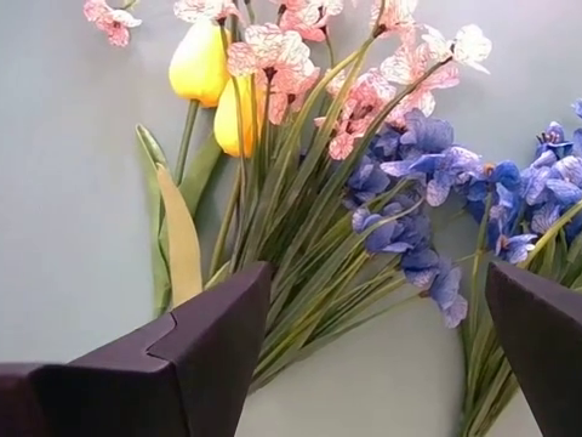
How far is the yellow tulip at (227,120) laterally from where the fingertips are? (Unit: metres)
Just about 0.074 m to the left.
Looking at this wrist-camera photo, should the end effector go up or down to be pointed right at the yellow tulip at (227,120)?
Up, in its own frame.
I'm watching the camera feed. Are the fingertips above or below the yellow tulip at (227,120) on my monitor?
In the image, the fingertips are below the yellow tulip at (227,120).
